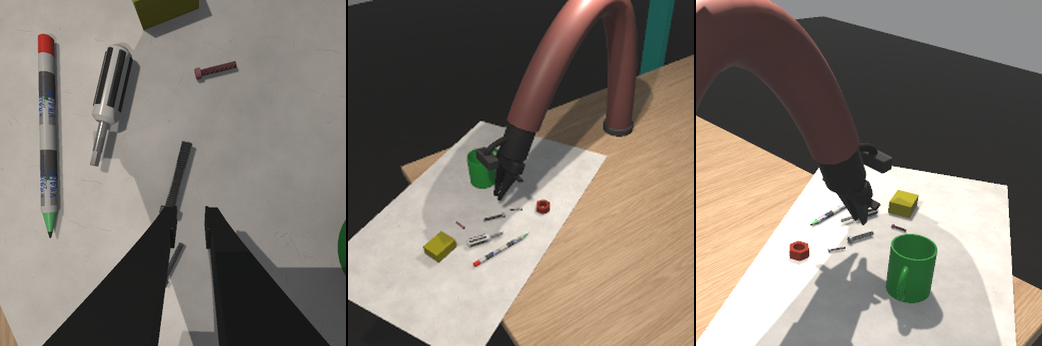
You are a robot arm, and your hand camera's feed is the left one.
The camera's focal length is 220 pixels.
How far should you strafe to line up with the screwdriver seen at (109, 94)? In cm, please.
left by 5.5 cm
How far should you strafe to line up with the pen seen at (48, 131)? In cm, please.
left by 10.2 cm
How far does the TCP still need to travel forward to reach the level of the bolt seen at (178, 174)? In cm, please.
4.9 cm
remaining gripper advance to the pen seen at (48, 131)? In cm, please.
6.6 cm
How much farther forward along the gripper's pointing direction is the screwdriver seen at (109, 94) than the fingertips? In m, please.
0.068 m
